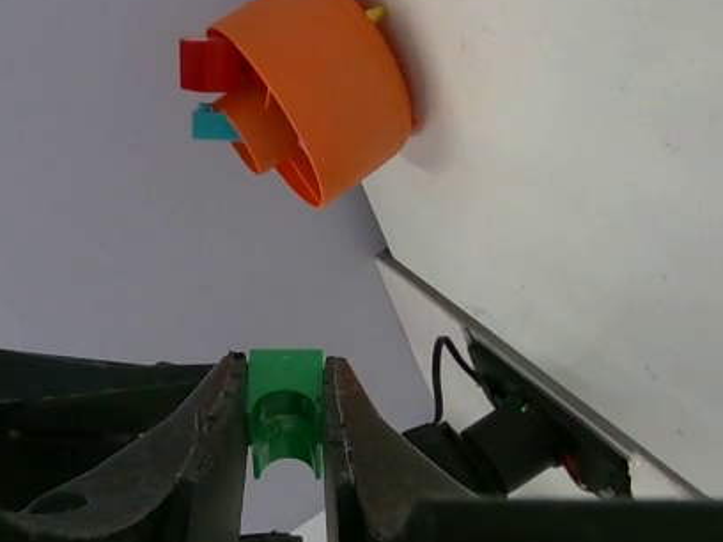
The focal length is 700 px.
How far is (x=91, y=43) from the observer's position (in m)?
0.614

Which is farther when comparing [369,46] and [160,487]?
[369,46]

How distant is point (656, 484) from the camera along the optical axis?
462mm

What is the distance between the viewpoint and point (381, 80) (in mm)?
448

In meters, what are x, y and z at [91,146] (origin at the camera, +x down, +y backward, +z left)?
(-0.119, -0.647, 0.257)

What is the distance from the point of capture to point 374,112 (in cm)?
45.3

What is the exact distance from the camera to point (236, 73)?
1.500ft

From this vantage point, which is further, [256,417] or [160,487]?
[256,417]

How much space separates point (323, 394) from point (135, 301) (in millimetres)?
645

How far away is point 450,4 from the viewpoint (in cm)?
37.6

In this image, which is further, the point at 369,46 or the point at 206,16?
the point at 206,16

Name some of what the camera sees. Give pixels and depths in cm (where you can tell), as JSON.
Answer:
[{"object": "red lego", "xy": [201, 61], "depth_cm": 43.9}, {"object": "orange bowl", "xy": [325, 82], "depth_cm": 43.2}, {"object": "small green lego", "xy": [284, 401]}, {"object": "teal lego", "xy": [209, 124], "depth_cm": 46.8}]

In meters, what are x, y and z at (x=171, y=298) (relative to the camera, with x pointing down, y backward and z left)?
(0.029, -0.736, 0.205)

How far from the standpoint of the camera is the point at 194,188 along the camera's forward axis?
0.701m

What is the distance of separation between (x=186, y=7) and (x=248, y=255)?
10.18 inches

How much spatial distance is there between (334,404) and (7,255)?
2.097ft

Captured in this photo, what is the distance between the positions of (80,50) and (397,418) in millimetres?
588

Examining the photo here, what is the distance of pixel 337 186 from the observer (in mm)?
478
